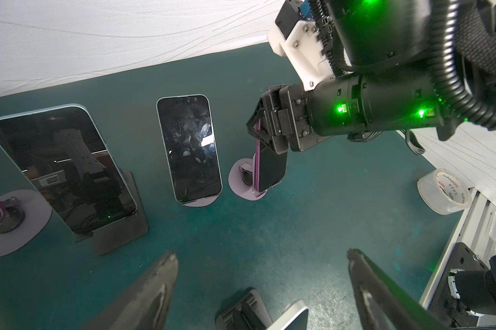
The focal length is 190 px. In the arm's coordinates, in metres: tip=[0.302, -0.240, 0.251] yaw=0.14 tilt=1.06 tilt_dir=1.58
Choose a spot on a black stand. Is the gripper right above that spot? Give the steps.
Black stand: at (108, 237)
Where the gripper would land: (223, 281)
Gap right in the picture ≈ -0.173 m
Gap up in the picture ≈ 0.051 m
Picture right, in the arm's axes = (cos(yaw), sin(yaw)) = (cos(0.14), sin(0.14)) = (0.990, 0.140)
Picture up, in the arm's axes = (-sin(yaw), cos(yaw)) = (-0.140, 0.990)
Move = gap right · picture right + gap up · picture up = -0.173 · (0.990, 0.140) + 0.051 · (-0.140, 0.990) = (-0.178, 0.026) m
Target = tip + move = (0.302, -0.240) + (-0.178, 0.026) = (0.124, -0.214) m
Distance to move = √((-0.178)² + 0.026²) = 0.180 m
Lined up (within 0.02 m)? 0.180 ≥ 0.02, so no
